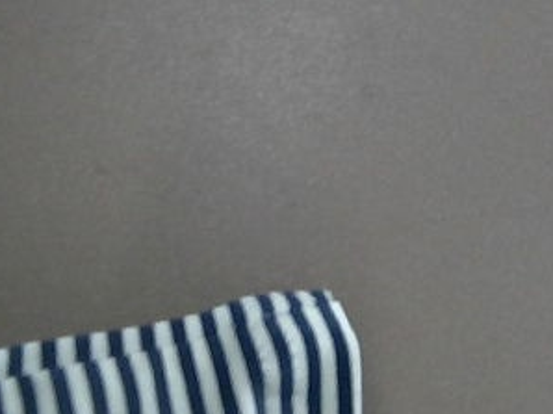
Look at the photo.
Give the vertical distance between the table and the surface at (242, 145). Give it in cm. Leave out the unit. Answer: 0.0
